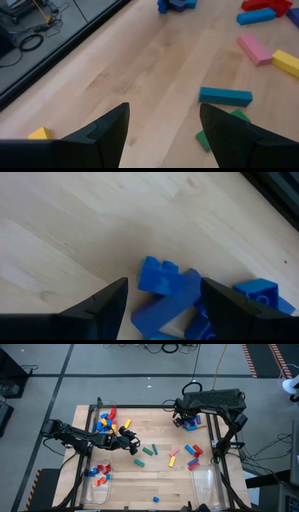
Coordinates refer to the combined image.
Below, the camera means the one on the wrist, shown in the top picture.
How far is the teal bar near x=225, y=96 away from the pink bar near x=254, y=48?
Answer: Around 0.132 metres, point to point.
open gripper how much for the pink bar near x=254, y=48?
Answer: Approximately 0.030 metres.
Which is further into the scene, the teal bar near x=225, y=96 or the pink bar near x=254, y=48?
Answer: Looks like the pink bar.
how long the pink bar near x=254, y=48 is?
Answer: Around 0.076 metres long.
